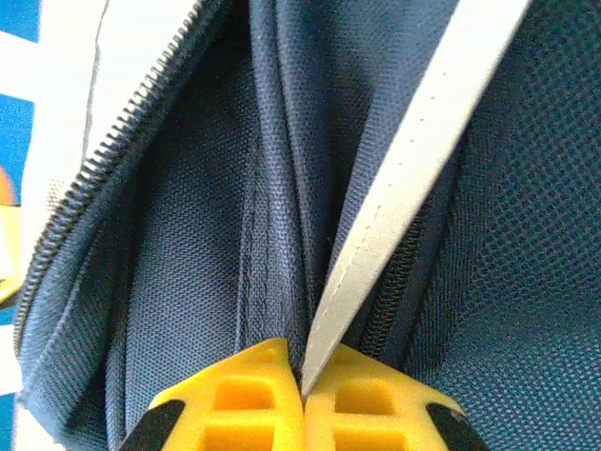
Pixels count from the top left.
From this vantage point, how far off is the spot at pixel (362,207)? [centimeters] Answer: approximately 6.3 centimeters
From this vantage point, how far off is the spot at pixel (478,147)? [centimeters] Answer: approximately 8.4 centimeters
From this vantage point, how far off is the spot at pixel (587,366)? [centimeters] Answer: approximately 8.7 centimeters
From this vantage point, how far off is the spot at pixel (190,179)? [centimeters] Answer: approximately 10.5 centimeters
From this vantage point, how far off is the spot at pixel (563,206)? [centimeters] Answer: approximately 8.2 centimeters
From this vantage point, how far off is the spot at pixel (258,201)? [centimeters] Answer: approximately 10.4 centimeters
